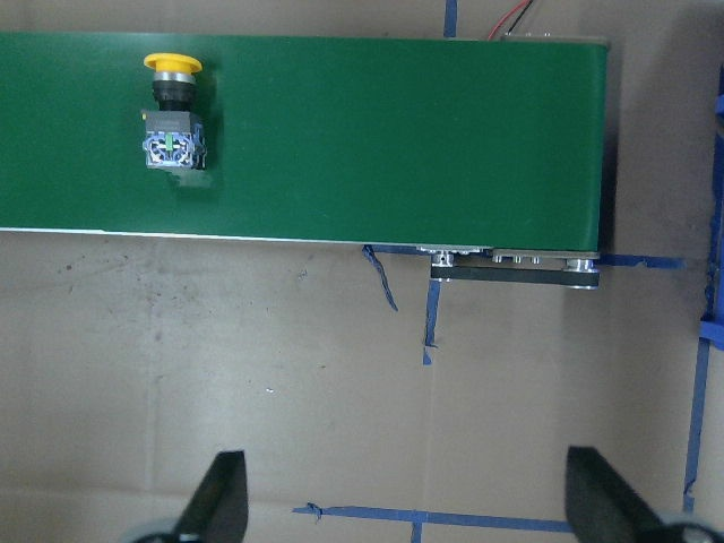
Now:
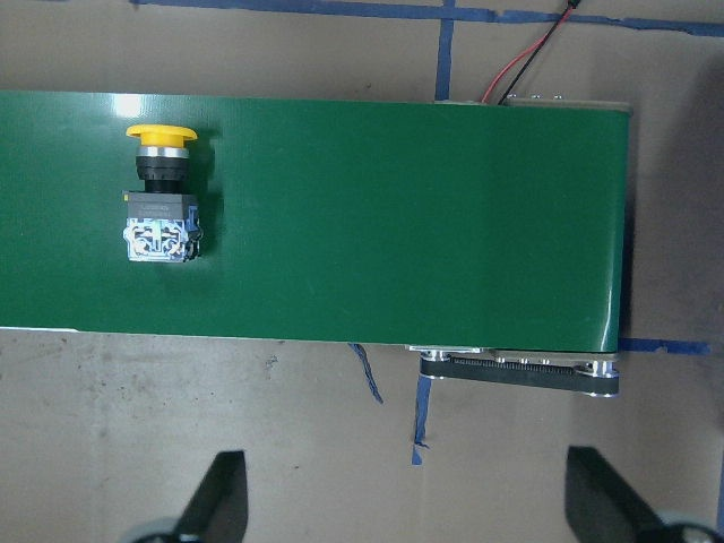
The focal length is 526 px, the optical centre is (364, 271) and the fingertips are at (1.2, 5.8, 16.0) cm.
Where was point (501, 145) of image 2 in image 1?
[497, 74]
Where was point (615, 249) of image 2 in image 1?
[596, 162]
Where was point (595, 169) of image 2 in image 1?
[578, 94]
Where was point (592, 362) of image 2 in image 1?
[575, 260]
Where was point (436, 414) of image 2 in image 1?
[444, 320]
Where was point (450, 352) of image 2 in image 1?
[455, 255]
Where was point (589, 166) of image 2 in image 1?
[573, 92]
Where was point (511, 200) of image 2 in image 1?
[505, 120]
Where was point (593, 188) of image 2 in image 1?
[576, 111]
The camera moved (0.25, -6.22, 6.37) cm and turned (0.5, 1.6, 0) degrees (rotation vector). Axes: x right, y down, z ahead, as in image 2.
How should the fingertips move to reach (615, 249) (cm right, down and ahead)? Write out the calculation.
Match in image 1: (596, 162)
Lens distortion: small
Without the rotation = (596, 162) rotated by (-0.5, -1.6, 0) degrees = (578, 168)
Shift in y = 168 - 249 = -81 px
Pixels from centre = 168 - 271 = -103 px
Depth = (focal length × move down - pixels from centre × move ahead) / shift = (526 × (-6.22) - (-103) × 6.37) / (-81) = (-3271.72 - (-656.11)) / (-81) = -2615.61 / (-81) = 32.3 cm
Right of the camera = (x - centre x) × depth / focal length = (615 - 364) × 32.3 / 526 = 15.4 cm
Down from the camera = (y - centre y) × depth / focal length = (249 - 271) × 32.3 / 526 = -1.4 cm
From the fingertips = (right, down, depth) - fingertips = (15.4, -1.4, 32.3) - (1.2, 5.8, 16.0) = (14.2, -7.2, 16.3) cm
Between the fingers? no
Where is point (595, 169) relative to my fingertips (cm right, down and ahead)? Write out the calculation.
Match in image 1: (578, 94)
Lens distortion: small
Without the rotation = (578, 94) rotated by (-0.5, -1.6, 0) degrees = (560, 101)
Shift in y = 101 - 169 = -68 px
Pixels from centre = 101 - 271 = -170 px
Depth = (focal length × move down - pixels from centre × move ahead) / shift = (526 × (-6.22) - (-170) × 6.37) / (-68) = (-3271.72 - (-1082.9)) / (-68) = -2188.82 / (-68) = 32.2 cm
Right of the camera = (x - centre x) × depth / focal length = (595 - 364) × 32.2 / 526 = 14.1 cm
Down from the camera = (y - centre y) × depth / focal length = (169 - 271) × 32.2 / 526 = -6.2 cm
From the fingertips = (right, down, depth) - fingertips = (14.1, -6.2, 32.2) - (1.2, 5.8, 16.0) = (12.9, -12.0, 16.2) cm
Between the fingers? no
